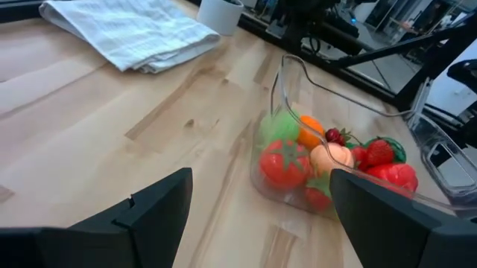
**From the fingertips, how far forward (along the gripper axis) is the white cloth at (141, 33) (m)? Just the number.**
0.278

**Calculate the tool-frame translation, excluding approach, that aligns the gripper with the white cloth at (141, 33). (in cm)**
left: 15.3, up: 7.8

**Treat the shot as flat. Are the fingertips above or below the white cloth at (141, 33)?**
below

